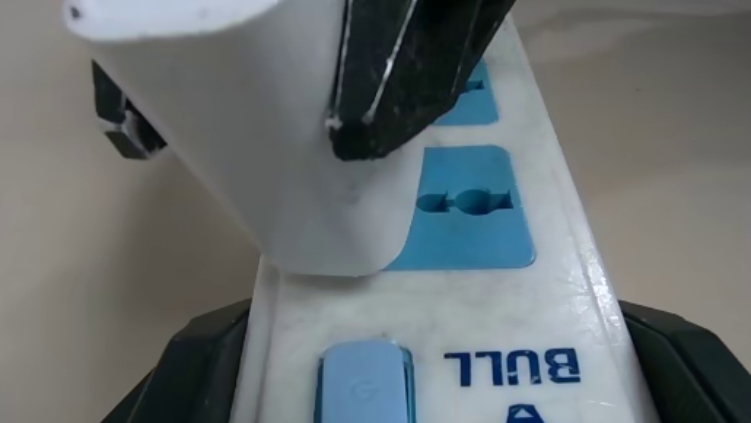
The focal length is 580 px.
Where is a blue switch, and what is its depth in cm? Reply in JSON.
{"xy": [363, 410], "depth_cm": 7.0}
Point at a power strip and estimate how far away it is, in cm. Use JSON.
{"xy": [465, 422], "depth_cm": 7.2}
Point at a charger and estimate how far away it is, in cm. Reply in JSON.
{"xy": [269, 101], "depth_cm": 5.3}
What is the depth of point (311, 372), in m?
0.08
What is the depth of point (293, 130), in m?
0.06
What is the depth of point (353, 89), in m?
0.06
